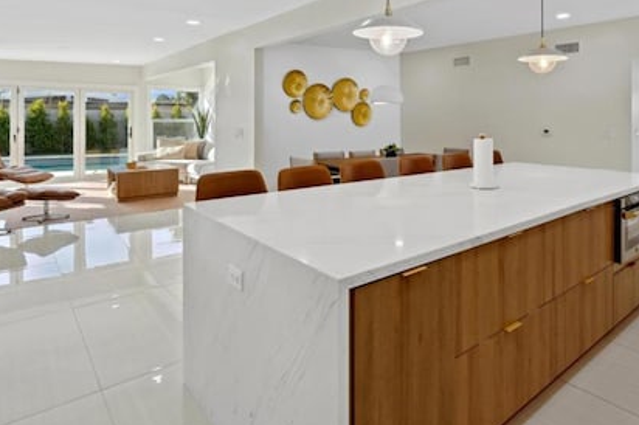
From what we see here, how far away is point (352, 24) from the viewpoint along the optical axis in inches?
190

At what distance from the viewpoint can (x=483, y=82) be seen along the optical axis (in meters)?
7.51

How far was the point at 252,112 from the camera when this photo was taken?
6.92 meters

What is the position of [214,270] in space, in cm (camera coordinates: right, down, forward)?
(-41, 23, 203)

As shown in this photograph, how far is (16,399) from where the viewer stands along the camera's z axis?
240 centimetres

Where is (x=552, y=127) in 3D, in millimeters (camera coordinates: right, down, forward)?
(3382, -1222, 6650)

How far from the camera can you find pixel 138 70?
451 inches

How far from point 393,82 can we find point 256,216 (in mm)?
7416

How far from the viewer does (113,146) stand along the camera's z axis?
11518 millimetres

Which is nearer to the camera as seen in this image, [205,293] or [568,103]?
[205,293]

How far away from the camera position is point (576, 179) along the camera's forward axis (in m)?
3.15

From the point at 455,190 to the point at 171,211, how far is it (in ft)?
16.5

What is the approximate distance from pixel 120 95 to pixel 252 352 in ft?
36.2

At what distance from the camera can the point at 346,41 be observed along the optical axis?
292 inches

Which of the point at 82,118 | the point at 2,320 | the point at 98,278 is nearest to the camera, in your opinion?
the point at 2,320

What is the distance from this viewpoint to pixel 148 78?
1098 cm

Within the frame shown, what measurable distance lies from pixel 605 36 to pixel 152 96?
9.59 meters

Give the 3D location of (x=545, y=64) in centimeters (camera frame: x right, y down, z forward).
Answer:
(232, -152, 468)

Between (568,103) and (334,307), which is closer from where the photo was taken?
(334,307)

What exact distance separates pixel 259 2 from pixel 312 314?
186 inches

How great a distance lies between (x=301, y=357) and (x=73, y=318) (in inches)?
93.0

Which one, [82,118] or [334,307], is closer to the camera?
[334,307]

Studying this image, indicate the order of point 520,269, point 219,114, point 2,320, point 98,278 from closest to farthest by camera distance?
point 520,269
point 2,320
point 98,278
point 219,114
